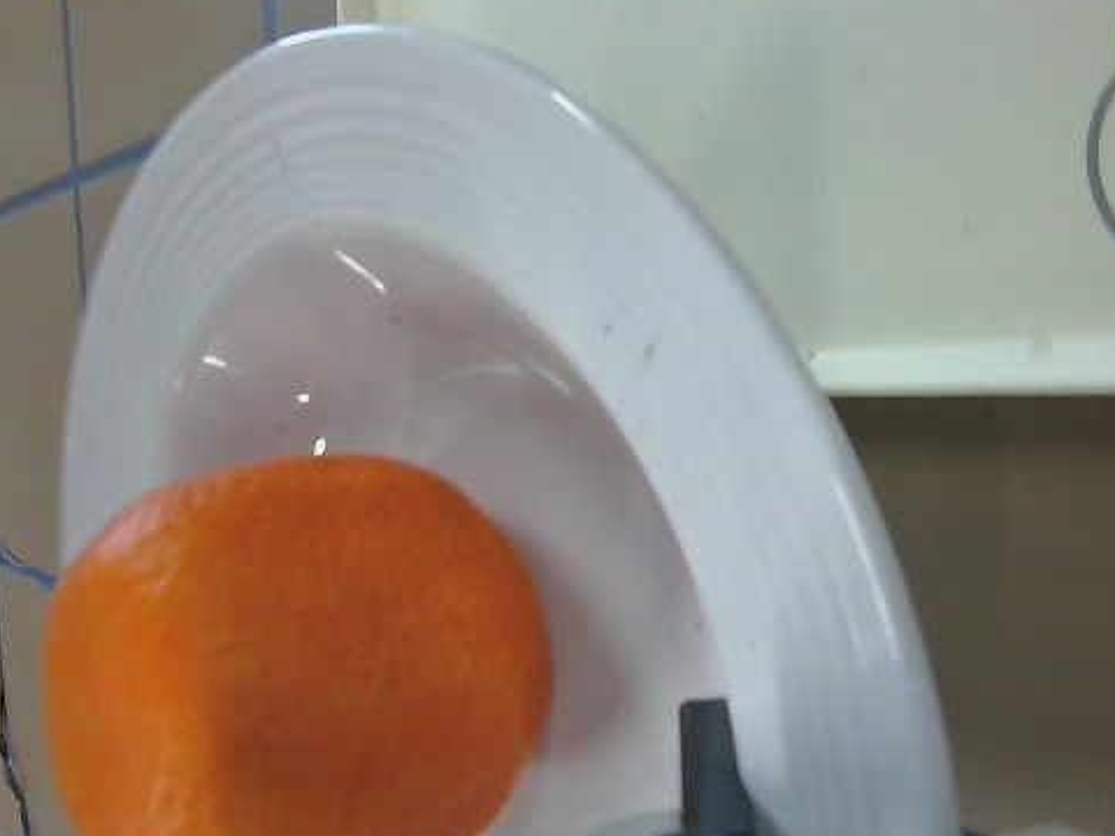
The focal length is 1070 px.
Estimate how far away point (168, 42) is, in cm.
50.5
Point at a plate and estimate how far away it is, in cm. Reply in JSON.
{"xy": [386, 247], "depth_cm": 16.5}
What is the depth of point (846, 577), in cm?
10.7
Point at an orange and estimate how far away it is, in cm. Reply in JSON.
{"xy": [298, 646], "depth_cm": 15.9}
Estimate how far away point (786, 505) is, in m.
0.11
